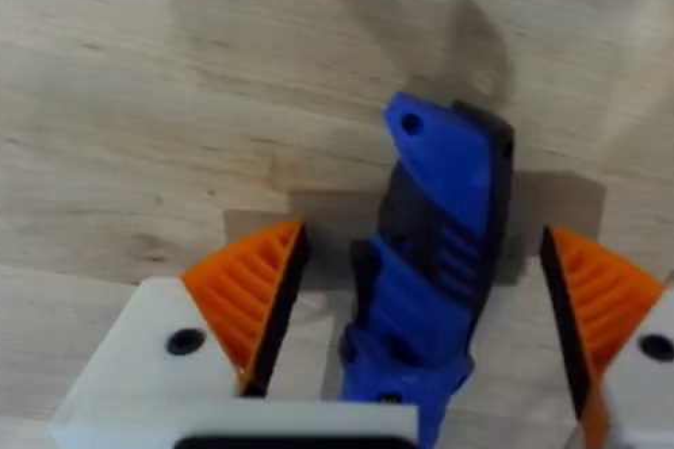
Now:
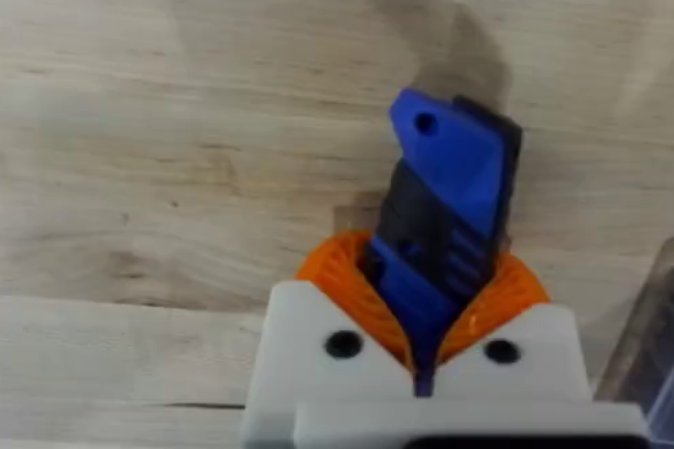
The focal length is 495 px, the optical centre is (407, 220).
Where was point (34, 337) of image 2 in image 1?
[40, 313]
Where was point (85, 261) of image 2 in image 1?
[109, 240]
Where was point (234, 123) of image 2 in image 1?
[284, 119]
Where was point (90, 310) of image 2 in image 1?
[104, 290]
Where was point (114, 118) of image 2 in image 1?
[164, 101]
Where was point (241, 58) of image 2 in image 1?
[301, 58]
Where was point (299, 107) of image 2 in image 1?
[350, 111]
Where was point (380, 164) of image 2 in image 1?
hidden
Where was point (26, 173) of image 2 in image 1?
[63, 146]
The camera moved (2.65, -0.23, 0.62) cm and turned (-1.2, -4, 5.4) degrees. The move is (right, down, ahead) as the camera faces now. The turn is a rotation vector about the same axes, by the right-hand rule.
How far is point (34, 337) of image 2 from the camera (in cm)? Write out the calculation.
Match in image 1: (40, 313)
Lens distortion: small
Without the rotation = (40, 313) rotated by (1.2, 4, -5.4) degrees = (102, 329)
Disparity in x = 102 − 34 = 68 px
Pixels from centre = 102 − 407 = -305 px
Depth = (focal length × move right − pixels from centre × move ahead) ÷ disparity = (495 × 2.65 − (-305) × 0.62) ÷ 68 = (1311.75 − (-189.1)) ÷ 68 = 1500.85 ÷ 68 = 22.1 cm
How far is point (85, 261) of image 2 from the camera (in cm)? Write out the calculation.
Match in image 1: (109, 240)
Lens distortion: small
Without the rotation = (109, 240) rotated by (1.2, 4, -5.4) degrees = (157, 254)
Disparity in x = 157 − 85 = 72 px
Pixels from centre = 157 − 407 = -250 px
Depth = (focal length × move right − pixels from centre × move ahead) ÷ disparity = (495 × 2.65 − (-250) × 0.62) ÷ 72 = (1311.75 − (-155)) ÷ 72 = 1466.75 ÷ 72 = 20.4 cm
